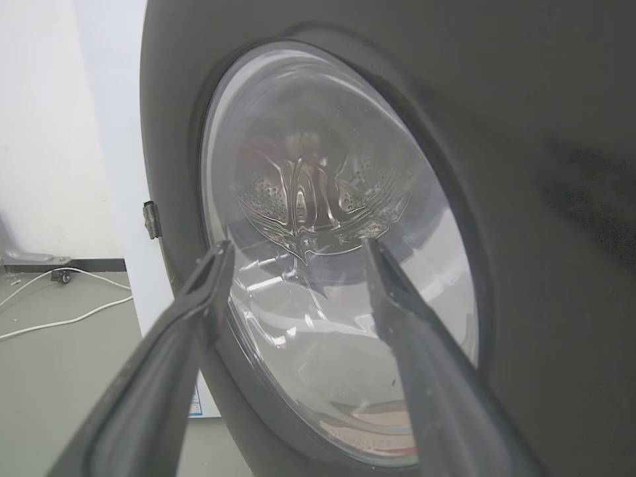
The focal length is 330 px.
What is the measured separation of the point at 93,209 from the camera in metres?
1.012

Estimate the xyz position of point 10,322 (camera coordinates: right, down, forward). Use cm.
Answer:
(-87.7, 24.2, 87.0)

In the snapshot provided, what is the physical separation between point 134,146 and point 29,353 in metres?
0.760

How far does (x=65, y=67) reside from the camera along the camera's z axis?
814mm

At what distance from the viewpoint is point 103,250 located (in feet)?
3.560

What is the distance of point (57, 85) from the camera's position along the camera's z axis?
831mm

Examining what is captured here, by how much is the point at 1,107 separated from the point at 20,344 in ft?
2.160

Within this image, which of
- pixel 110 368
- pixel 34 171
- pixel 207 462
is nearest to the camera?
pixel 207 462

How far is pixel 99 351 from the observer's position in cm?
80.5

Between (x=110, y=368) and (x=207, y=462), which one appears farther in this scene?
(x=110, y=368)

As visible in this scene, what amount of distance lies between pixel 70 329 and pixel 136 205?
691 millimetres

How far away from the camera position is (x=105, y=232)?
1053 millimetres

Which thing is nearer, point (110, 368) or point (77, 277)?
point (110, 368)

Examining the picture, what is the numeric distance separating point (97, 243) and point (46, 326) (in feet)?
1.000

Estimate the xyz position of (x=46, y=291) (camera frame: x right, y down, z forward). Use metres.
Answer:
(-0.882, 0.172, 1.006)

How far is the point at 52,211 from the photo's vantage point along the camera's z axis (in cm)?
99.8

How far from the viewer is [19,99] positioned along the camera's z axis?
2.735 feet

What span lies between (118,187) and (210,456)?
504 mm

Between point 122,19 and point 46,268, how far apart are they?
1.074 metres

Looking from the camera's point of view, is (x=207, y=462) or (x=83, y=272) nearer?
(x=207, y=462)

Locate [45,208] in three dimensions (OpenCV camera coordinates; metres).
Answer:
(-0.874, -0.096, 0.989)

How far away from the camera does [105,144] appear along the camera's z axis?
388mm

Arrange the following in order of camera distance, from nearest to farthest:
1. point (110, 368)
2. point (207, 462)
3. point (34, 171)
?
point (207, 462) → point (110, 368) → point (34, 171)
